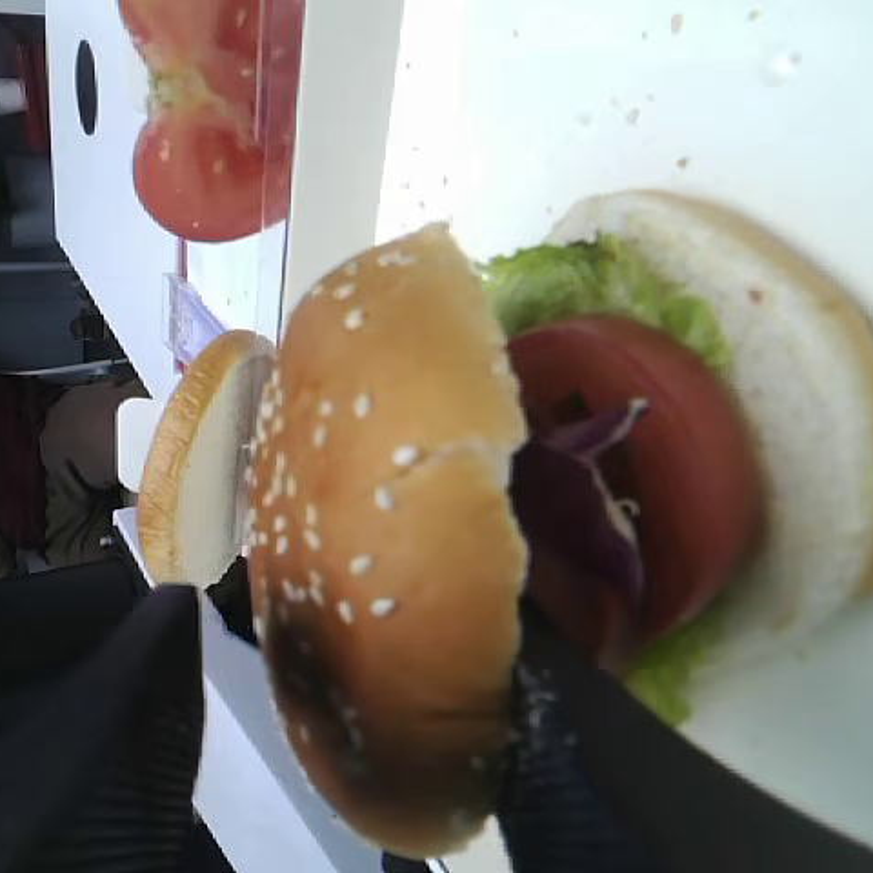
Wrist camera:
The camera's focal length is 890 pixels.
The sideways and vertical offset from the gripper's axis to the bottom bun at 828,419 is 2.6 inches right and 1.1 inches up.
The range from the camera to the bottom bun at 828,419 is 4.8 inches.
